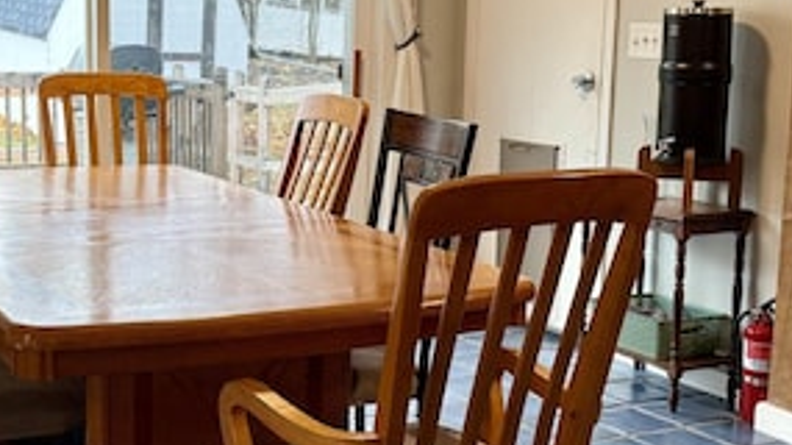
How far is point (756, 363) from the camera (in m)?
3.781
